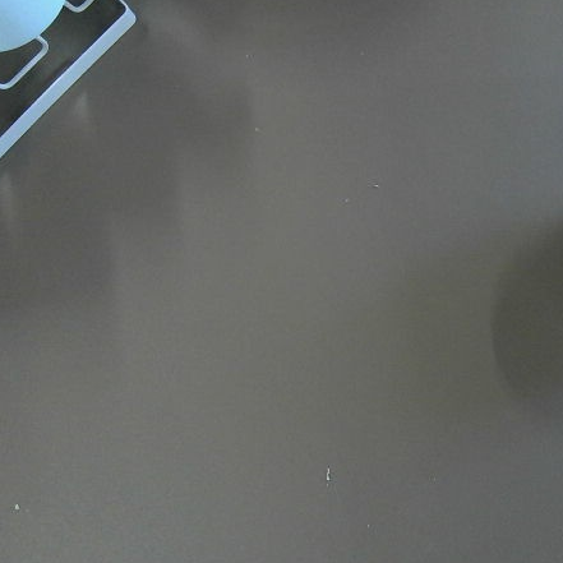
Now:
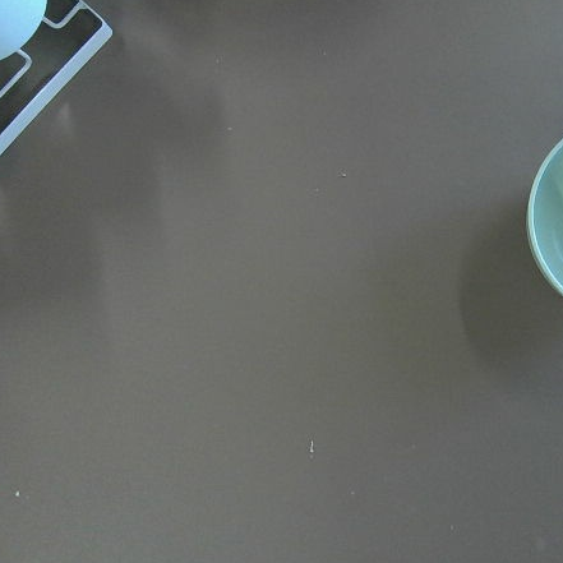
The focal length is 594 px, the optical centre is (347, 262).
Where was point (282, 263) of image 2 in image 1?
[306, 277]
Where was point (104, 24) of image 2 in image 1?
[127, 10]
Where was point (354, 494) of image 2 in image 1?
[370, 527]
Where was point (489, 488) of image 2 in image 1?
[514, 528]
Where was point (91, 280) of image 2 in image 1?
[102, 284]
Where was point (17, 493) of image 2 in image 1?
[16, 506]
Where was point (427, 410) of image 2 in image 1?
[452, 442]
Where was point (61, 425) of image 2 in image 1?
[65, 437]
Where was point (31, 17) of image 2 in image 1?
[52, 1]
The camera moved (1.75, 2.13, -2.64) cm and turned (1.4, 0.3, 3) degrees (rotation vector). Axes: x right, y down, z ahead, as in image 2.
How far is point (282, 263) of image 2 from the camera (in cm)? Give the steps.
In image 1: (306, 277)
Lens distortion: small
With the camera's turn undone = (306, 277) rotated by (-1.4, -0.3, -3) degrees = (304, 294)
Parallax in y = 294 - 263 = 31 px
Pixels from centre = 294 - 262 = 32 px
Depth = (focal length * move down - pixels from centre * move ahead) / parallax = (594 * 2.13 - 32 * (-2.64)) / 31 = (1265.22 - (-84.48)) / 31 = 1349.7 / 31 = 43.5 cm
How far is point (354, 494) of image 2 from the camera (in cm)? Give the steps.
In image 1: (370, 527)
Lens distortion: small
With the camera's turn undone = (370, 527) rotated by (-1.4, -0.3, -3) degrees = (382, 543)
Parallax in y = 543 - 494 = 49 px
Pixels from centre = 543 - 262 = 281 px
Depth = (focal length * move down - pixels from centre * move ahead) / parallax = (594 * 2.13 - 281 * (-2.64)) / 49 = (1265.22 - (-741.84)) / 49 = 2007.06 / 49 = 41.0 cm
